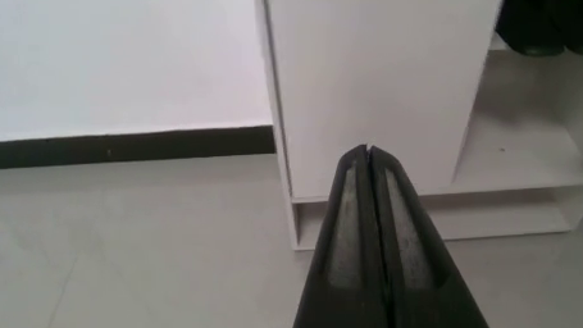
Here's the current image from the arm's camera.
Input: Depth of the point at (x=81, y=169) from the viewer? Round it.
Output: From the viewpoint of this photo, the point at (x=81, y=169) is 79cm away.
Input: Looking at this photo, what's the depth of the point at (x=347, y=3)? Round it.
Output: The range from the camera to the point at (x=347, y=3) is 38cm.
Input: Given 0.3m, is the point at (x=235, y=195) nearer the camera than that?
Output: No
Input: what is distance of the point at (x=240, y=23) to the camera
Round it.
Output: Seen from the camera, the point at (x=240, y=23) lies at a depth of 63cm.
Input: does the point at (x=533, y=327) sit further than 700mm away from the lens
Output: No
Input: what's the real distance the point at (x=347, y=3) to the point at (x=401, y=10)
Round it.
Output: The distance from the point at (x=347, y=3) to the point at (x=401, y=10) is 5cm.
